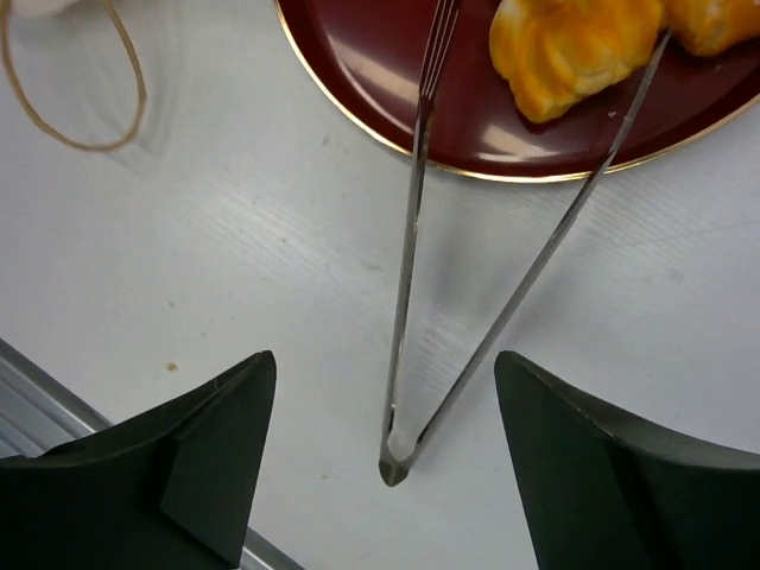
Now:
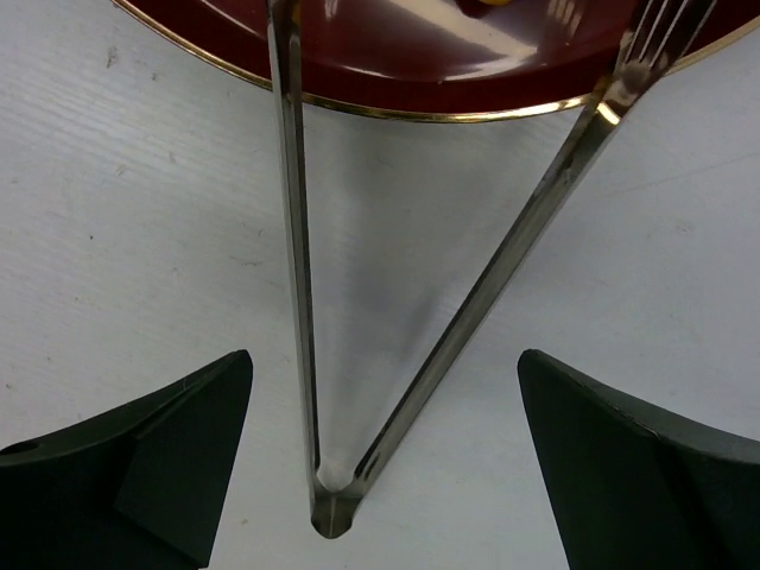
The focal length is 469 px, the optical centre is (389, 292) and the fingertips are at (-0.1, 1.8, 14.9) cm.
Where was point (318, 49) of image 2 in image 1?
[440, 144]
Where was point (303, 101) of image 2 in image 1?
[426, 163]
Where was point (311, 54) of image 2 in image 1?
[436, 146]
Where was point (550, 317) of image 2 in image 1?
[575, 333]
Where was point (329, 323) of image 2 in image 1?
[421, 314]
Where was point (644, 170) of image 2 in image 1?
[645, 230]
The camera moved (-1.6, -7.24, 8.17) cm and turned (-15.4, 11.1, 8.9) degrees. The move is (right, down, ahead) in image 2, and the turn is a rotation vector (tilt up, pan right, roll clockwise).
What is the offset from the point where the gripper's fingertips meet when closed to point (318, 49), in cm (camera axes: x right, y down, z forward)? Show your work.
In image 1: (440, 144)
Lens distortion: small
Corrected for the turn = (440, 144) rotated by (15.4, -11.1, -8.9) degrees = (312, -12)
Parallax in y = -12 - 49 = -61 px
Pixels from centre = -12 - 292 = -304 px
Depth = (focal length * move down - pixels from centre * move ahead) / parallax = (469 * (-7.24) - (-304) * 8.17) / (-61) = (-3395.56 - (-2483.68)) / (-61) = -911.88 / (-61) = 14.9 cm
Right of the camera = (x - centre x) * depth / focal length = (318 - 389) * 14.9 / 469 = -2.3 cm
Down from the camera = (y - centre y) * depth / focal length = (49 - 292) * 14.9 / 469 = -7.7 cm
From the fingertips = (right, down, depth) - fingertips = (-2.3, -7.7, 14.9) - (-0.1, 1.8, 14.9) = (-2.2, -9.5, 0.0) cm
Between the fingers? no
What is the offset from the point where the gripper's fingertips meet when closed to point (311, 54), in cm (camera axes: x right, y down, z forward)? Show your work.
In image 1: (436, 146)
Lens distortion: small
Corrected for the turn = (436, 146) rotated by (15.4, -11.1, -8.9) degrees = (308, -9)
Parallax in y = -9 - 54 = -63 px
Pixels from centre = -9 - 292 = -301 px
Depth = (focal length * move down - pixels from centre * move ahead) / parallax = (469 * (-7.24) - (-301) * 8.17) / (-63) = (-3395.56 - (-2459.17)) / (-63) = -936.39 / (-63) = 14.9 cm
Right of the camera = (x - centre x) * depth / focal length = (311 - 389) * 14.9 / 469 = -2.5 cm
Down from the camera = (y - centre y) * depth / focal length = (54 - 292) * 14.9 / 469 = -7.6 cm
From the fingertips = (right, down, depth) - fingertips = (-2.5, -7.6, 14.9) - (-0.1, 1.8, 14.9) = (-2.4, -9.4, 0.0) cm
Between the fingers? no
